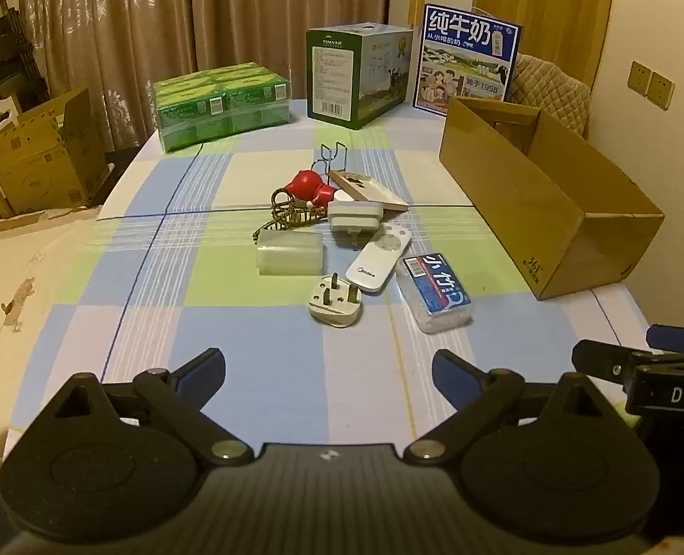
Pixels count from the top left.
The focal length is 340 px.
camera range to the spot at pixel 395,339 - 32.2 centimeters
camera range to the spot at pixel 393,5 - 108.1 centimeters
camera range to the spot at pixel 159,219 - 43.0 centimeters
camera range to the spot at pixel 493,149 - 40.2 centimeters
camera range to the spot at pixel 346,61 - 54.2 centimeters
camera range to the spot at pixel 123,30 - 100.9 centimeters
